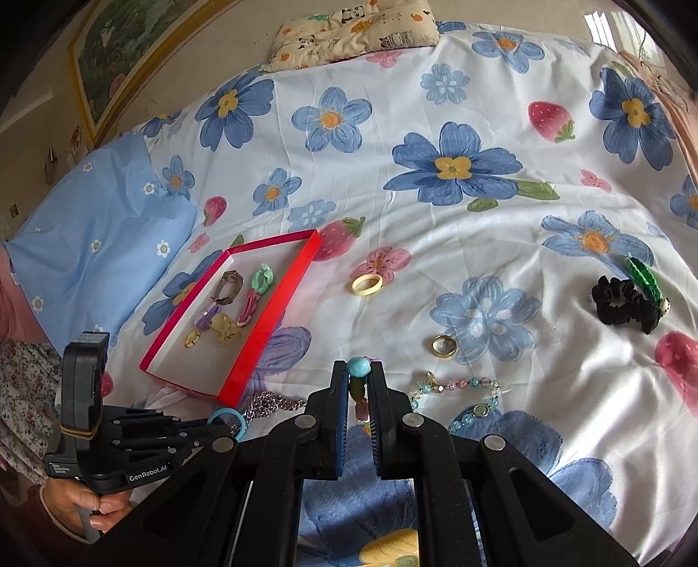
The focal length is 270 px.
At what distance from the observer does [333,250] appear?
425mm

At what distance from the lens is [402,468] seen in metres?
0.06

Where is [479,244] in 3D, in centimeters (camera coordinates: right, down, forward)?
(15.6, -6.8, 30.5)

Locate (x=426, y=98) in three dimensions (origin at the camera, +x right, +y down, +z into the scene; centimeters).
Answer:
(16.0, -44.1, 45.5)

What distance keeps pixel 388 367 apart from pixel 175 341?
34.6 centimetres

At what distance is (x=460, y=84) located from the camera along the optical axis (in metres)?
0.41

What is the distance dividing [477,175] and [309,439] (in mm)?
532

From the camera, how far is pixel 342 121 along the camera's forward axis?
511 mm

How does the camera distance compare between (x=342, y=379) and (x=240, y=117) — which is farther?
(x=240, y=117)

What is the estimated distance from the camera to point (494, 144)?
45.5cm

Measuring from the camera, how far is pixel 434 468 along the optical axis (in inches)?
2.10

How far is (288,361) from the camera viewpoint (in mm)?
268

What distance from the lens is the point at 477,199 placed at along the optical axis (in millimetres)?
394

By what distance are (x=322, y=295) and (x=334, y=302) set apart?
2.5 cm

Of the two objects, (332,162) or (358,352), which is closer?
(358,352)

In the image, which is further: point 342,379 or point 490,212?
point 490,212

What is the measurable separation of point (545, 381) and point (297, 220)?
0.52 m

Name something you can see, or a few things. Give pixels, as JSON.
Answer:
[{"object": "green clip", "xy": [646, 280]}, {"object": "pastel crystal bracelet", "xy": [463, 392]}, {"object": "black scrunchie", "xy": [619, 303]}, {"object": "colourful bead bracelet", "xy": [359, 365]}, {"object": "blue pillow", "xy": [96, 244]}, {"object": "cream ring", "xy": [367, 283]}]
